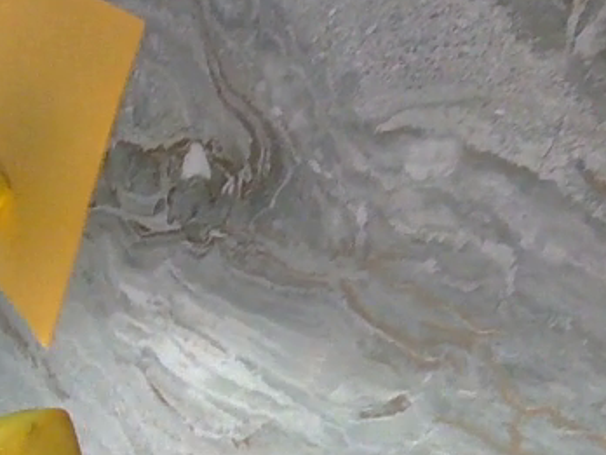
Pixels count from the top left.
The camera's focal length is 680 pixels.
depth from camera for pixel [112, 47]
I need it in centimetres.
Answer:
38.2 centimeters
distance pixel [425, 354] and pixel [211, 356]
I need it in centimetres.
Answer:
11.7 centimeters
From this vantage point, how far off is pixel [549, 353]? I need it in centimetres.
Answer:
20.7 centimeters
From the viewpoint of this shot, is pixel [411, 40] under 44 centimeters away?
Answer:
Yep
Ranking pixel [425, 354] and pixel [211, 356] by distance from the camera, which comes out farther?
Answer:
Pixel [211, 356]
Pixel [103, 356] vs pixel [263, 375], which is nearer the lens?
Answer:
Pixel [263, 375]
